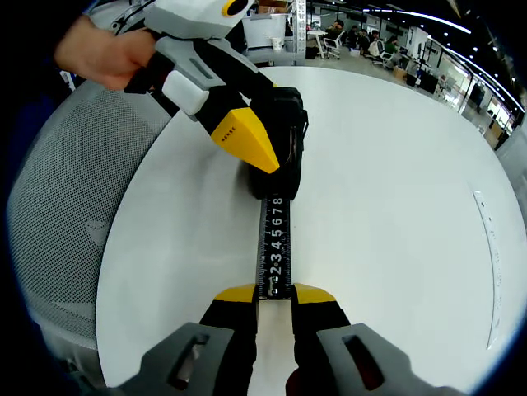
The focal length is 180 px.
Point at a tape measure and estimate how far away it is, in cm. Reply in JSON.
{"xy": [273, 272], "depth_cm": 11.6}
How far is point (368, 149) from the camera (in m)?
0.195
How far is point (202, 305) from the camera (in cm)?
11.9
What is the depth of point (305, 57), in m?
0.680
